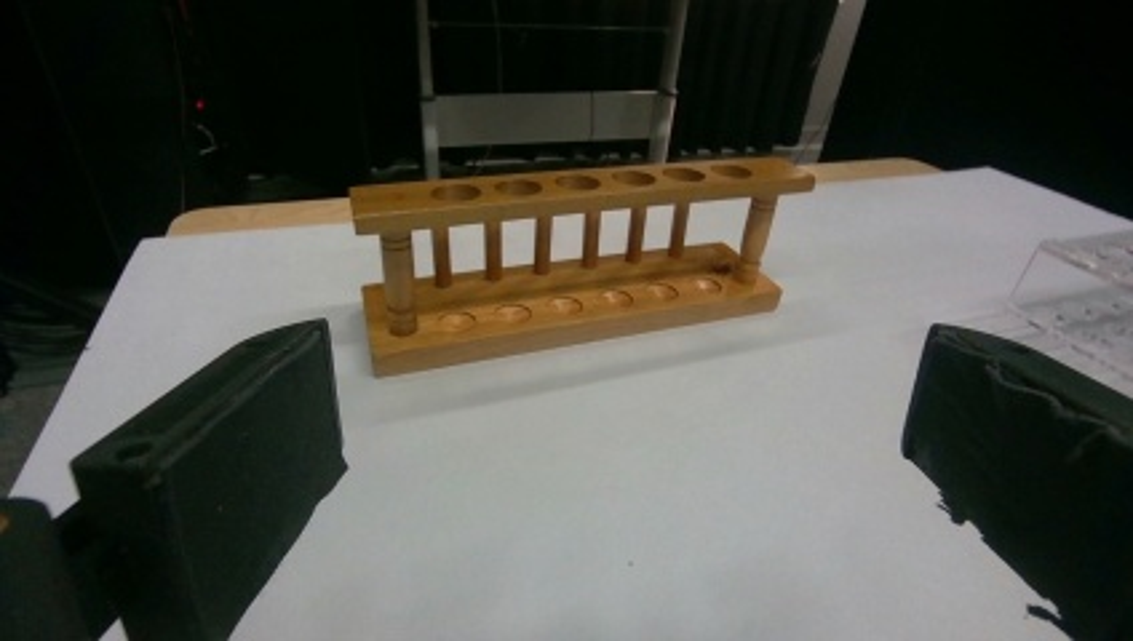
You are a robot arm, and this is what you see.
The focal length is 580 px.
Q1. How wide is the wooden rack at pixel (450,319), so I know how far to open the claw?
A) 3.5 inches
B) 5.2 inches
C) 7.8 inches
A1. A

